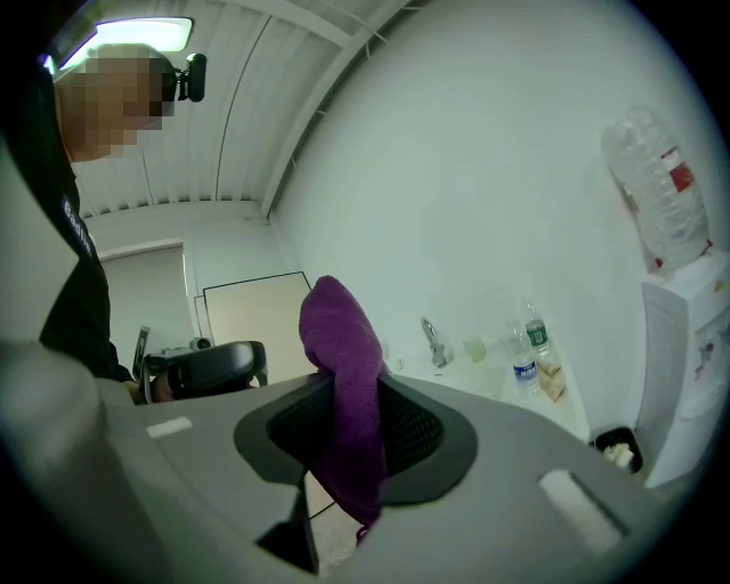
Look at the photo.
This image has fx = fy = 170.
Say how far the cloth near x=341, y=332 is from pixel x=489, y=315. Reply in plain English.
Straight line: 75.1 cm.
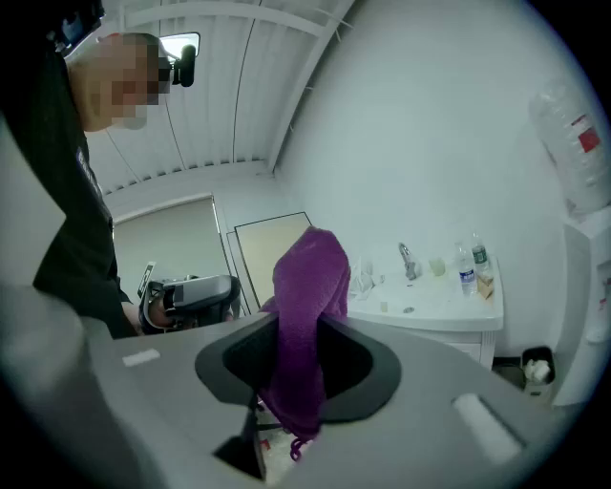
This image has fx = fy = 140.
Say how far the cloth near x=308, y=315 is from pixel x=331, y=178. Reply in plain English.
Straight line: 140.3 cm.
